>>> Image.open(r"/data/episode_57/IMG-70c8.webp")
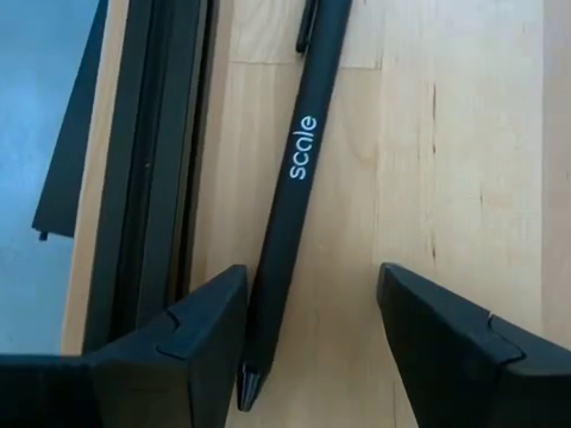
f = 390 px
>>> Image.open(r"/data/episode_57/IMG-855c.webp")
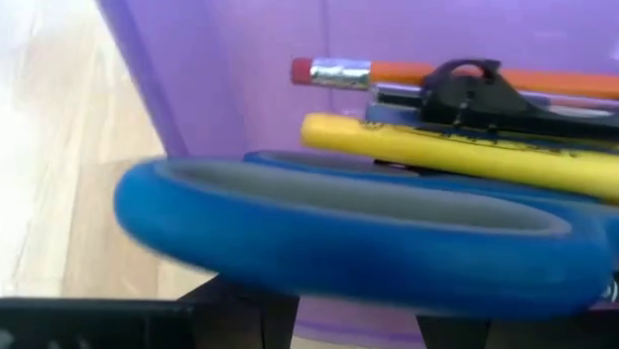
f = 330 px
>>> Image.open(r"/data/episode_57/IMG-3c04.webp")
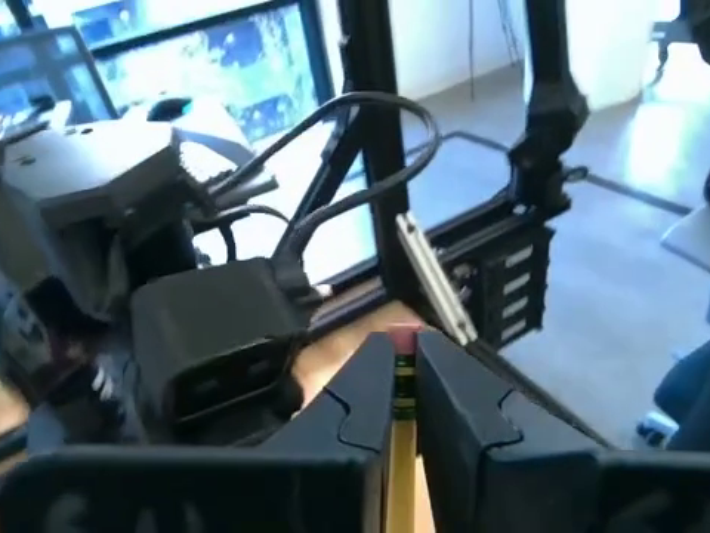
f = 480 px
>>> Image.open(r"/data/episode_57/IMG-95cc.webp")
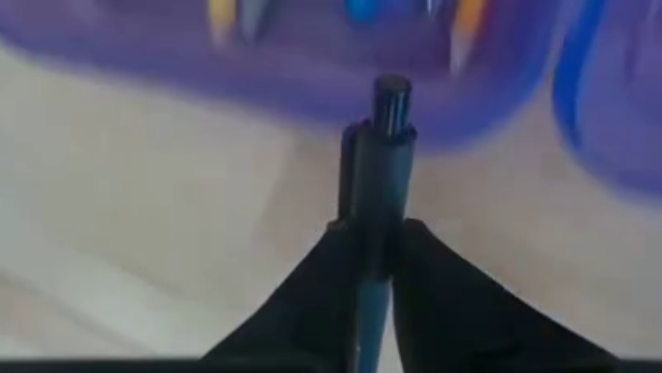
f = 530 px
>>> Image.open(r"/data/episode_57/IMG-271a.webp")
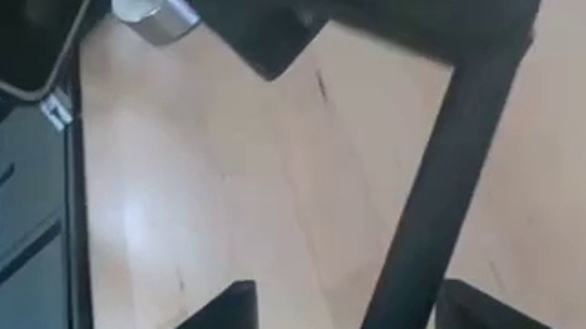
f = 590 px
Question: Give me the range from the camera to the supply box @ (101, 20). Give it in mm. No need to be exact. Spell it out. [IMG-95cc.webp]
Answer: one hundred fifty-eight millimetres

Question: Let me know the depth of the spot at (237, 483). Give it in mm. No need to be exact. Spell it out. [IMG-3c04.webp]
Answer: thirty-five millimetres

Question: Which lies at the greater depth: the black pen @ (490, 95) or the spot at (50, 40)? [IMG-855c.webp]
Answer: the spot at (50, 40)

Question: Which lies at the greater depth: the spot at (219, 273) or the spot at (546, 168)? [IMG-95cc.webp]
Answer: the spot at (219, 273)

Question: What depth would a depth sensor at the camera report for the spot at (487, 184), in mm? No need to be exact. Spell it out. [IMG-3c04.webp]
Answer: two thousand two hundred eighty-six millimetres

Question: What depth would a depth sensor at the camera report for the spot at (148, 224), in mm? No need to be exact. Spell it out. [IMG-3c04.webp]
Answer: one hundred eighty-eight millimetres

